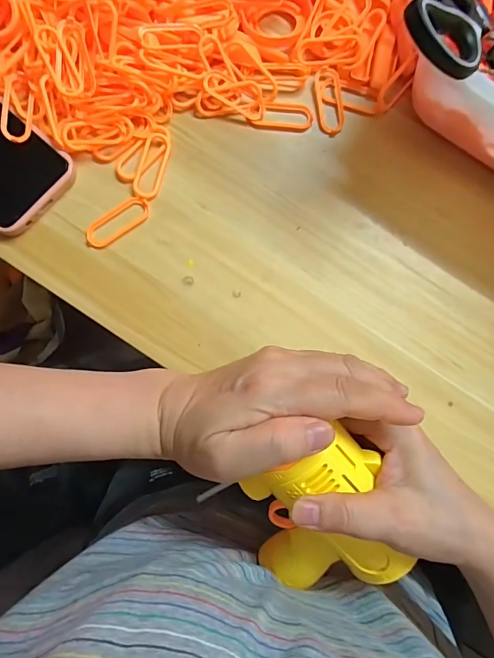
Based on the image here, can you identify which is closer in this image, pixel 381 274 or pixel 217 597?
pixel 217 597

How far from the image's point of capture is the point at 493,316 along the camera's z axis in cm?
34.5

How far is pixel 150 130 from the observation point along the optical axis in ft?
1.112

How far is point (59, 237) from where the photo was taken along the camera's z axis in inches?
13.07

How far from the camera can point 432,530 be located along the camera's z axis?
223mm

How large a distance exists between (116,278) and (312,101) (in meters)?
0.221

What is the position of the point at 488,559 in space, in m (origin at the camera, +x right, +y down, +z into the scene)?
(0.131, 0.126, 0.230)

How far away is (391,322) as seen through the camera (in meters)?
0.337

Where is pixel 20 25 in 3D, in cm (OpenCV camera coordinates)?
(-17.4, -23.4, 32.5)

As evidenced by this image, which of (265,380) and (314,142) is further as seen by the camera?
(314,142)

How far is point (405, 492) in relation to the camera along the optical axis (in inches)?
9.17

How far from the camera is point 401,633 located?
247 millimetres

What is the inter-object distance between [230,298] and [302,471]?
0.153 meters

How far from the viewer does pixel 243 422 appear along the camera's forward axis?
0.700 feet

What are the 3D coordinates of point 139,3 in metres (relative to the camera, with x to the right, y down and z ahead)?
(-0.082, -0.249, 0.324)

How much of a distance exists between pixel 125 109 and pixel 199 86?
0.062 m

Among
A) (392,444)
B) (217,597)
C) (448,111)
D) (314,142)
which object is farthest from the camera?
(314,142)

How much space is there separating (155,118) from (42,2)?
12.3 cm

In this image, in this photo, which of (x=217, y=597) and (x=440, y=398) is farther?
(x=440, y=398)

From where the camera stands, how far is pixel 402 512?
0.223 meters

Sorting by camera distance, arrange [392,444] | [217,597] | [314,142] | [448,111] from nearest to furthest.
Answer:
[217,597], [392,444], [448,111], [314,142]

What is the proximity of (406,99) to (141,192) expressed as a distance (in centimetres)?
23.5

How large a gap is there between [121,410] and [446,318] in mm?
258
